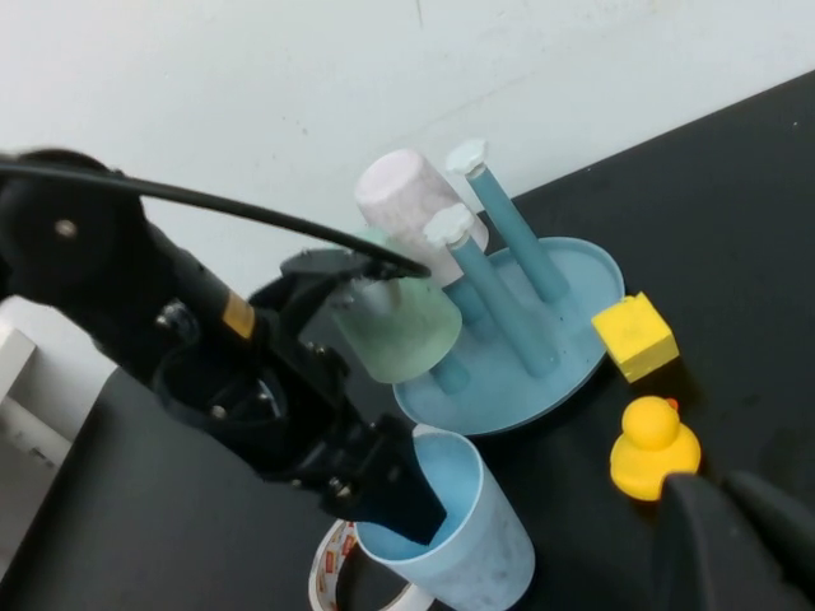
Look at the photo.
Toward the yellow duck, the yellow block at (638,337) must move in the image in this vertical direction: down.
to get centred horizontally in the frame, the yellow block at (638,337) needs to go left.
